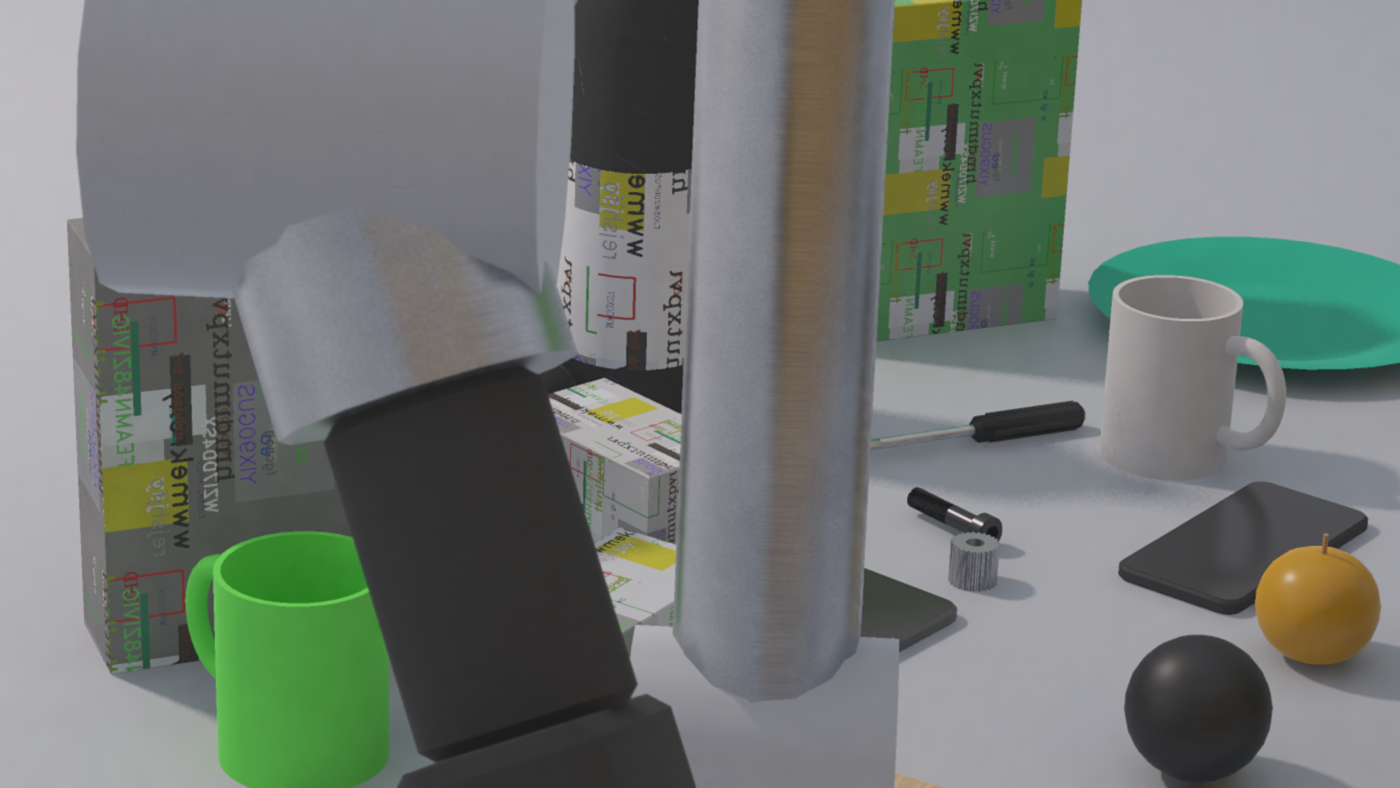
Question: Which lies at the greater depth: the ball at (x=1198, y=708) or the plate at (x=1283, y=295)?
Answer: The plate.

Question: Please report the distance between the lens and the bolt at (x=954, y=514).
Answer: 5.7 feet.

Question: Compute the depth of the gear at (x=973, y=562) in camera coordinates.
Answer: 5.5 feet.

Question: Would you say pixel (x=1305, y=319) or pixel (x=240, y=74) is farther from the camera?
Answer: Pixel (x=1305, y=319).

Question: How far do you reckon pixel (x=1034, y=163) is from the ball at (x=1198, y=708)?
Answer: 2.0 feet.

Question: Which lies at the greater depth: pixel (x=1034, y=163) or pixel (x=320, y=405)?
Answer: Pixel (x=1034, y=163).

